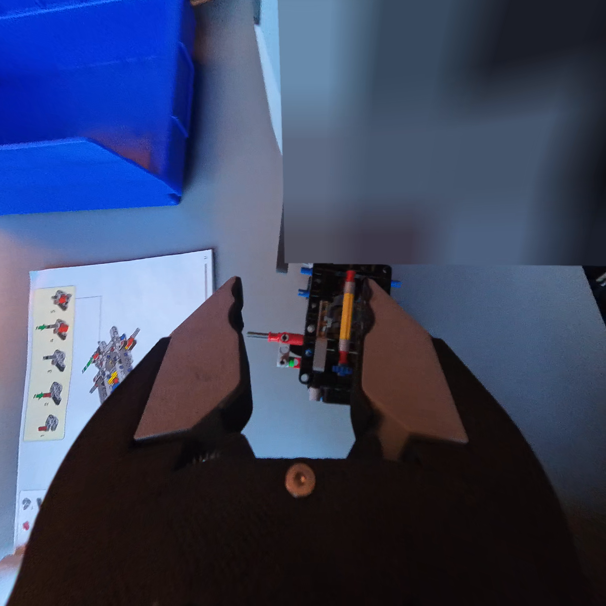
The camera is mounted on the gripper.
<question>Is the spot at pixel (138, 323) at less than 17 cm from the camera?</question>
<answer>no</answer>
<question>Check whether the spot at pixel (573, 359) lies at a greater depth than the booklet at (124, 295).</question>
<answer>no</answer>
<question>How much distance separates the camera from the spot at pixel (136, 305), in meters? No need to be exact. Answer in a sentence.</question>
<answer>The range from the camera to the spot at pixel (136, 305) is 0.25 m.</answer>
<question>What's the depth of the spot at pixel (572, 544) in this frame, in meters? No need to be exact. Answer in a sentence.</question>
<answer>The spot at pixel (572, 544) sits 0.05 m from the camera.</answer>
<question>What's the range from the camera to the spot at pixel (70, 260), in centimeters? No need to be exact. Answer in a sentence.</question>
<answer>Measured from the camera, the spot at pixel (70, 260) is 27 cm away.</answer>
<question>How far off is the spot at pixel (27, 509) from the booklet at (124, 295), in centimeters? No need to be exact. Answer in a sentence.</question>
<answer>Taking depth into account, the booklet at (124, 295) and the spot at pixel (27, 509) are 21 cm apart.</answer>
